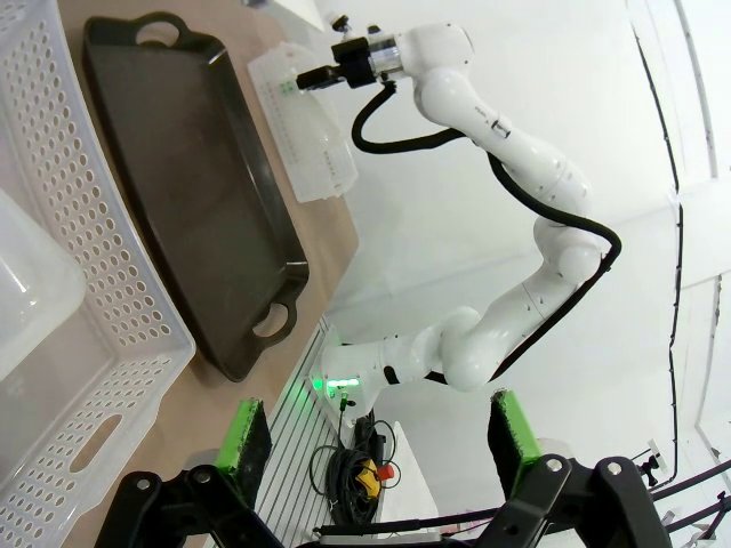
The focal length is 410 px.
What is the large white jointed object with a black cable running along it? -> It is a robotic arm.
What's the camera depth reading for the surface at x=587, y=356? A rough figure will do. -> 1.9 metres.
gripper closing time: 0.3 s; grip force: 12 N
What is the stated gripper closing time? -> 0.3 s
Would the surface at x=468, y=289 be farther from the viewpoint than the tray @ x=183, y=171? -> Yes.
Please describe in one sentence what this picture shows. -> A white robotic arm stands beside a brown work surface holding a dark tray and pale plastic containers, with the green-tipped fingers of a gripper visible at the edge of the view.
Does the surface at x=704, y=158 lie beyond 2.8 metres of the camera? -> No.
